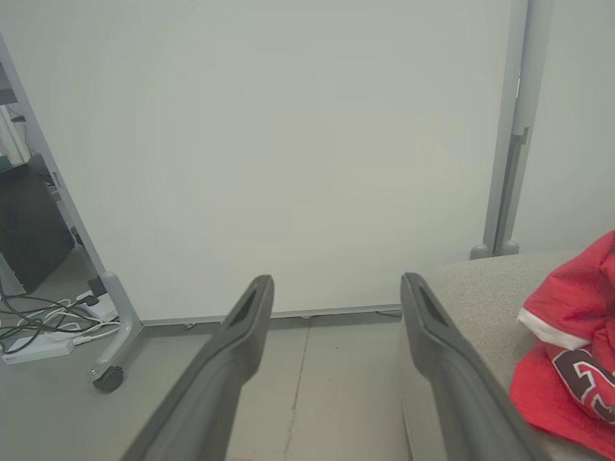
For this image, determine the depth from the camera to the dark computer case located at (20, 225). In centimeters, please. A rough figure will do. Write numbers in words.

One hundred thirty-six centimetres.

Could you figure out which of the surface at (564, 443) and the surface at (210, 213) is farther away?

The surface at (210, 213).

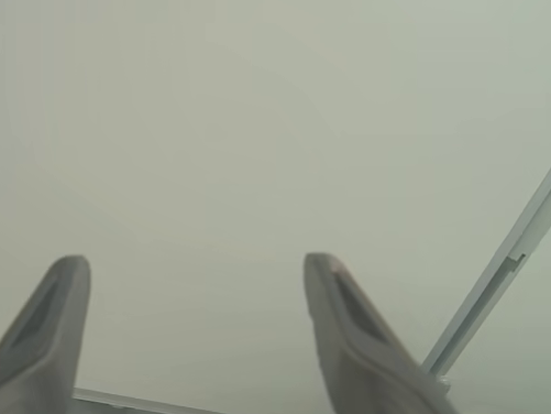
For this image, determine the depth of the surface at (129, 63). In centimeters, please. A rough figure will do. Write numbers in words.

Fifty-nine centimetres.

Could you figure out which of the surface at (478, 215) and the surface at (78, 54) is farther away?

The surface at (478, 215).

